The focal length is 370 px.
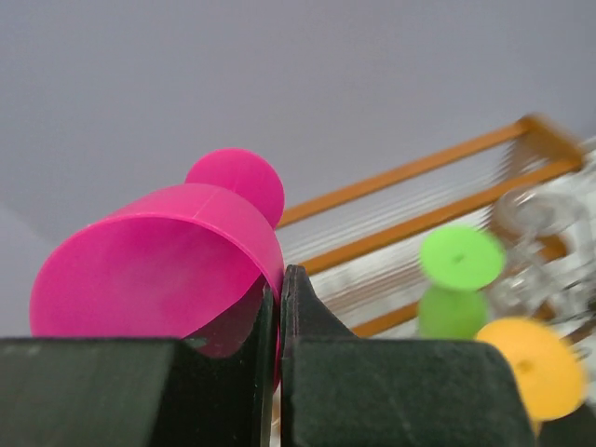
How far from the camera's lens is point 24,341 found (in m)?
0.034

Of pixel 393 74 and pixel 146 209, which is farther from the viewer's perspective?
pixel 393 74

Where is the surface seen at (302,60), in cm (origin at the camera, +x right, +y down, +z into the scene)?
(0.1, -24.0, 52.0)

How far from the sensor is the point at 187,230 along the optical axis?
0.571 ft

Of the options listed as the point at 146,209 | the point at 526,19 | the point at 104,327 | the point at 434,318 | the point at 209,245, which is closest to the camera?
the point at 146,209

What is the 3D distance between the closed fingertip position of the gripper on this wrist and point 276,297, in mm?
40

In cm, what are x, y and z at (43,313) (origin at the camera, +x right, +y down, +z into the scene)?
(-8.5, 2.8, 11.8)

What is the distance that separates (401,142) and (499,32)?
228mm

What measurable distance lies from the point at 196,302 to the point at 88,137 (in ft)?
1.443

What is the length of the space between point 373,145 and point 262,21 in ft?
0.993

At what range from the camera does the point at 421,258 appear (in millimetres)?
354

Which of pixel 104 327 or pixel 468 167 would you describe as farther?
pixel 468 167

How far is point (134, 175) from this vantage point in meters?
0.569

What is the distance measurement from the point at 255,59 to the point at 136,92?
0.544 feet

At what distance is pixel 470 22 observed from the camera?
1.823 feet

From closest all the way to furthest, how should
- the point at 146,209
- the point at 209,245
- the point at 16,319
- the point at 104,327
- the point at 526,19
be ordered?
the point at 146,209 → the point at 104,327 → the point at 209,245 → the point at 16,319 → the point at 526,19

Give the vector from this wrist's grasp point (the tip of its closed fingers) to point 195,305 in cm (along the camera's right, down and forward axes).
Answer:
(-4.4, 1.9, 2.5)

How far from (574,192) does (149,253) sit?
0.884m

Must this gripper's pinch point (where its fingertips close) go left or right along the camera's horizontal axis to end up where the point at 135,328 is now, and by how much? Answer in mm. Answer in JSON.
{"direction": "left", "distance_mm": 63}

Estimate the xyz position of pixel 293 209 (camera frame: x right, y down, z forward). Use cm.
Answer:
(-1.0, -2.4, 47.3)

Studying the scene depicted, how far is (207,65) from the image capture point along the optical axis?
485 mm

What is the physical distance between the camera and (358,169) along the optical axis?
71.0 centimetres

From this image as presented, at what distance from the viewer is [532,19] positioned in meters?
0.584

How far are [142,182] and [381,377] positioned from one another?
0.615 m

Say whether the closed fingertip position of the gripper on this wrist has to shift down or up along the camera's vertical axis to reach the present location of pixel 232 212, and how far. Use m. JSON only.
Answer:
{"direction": "up", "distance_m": 0.024}

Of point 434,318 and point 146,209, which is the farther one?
point 434,318

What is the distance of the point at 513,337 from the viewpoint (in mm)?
283
